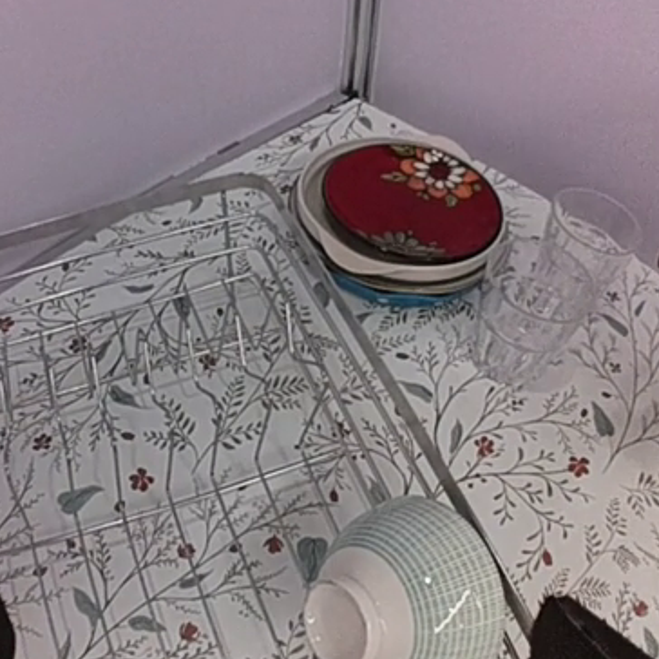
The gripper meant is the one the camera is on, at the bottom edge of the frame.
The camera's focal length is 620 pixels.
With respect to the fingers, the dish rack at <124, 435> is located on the left.
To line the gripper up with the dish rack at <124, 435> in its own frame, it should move 0.10 m left and 0.17 m down.
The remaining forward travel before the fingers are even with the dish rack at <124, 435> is 0.29 m.
